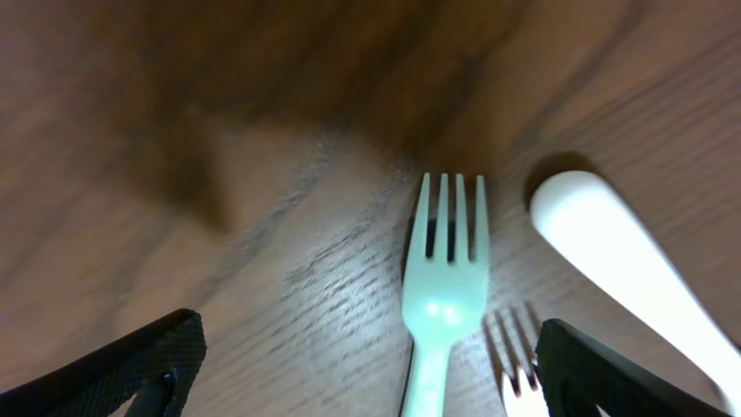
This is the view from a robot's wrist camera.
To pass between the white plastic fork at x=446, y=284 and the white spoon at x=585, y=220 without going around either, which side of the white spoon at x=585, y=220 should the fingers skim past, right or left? left
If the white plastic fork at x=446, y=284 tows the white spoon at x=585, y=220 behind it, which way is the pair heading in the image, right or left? left
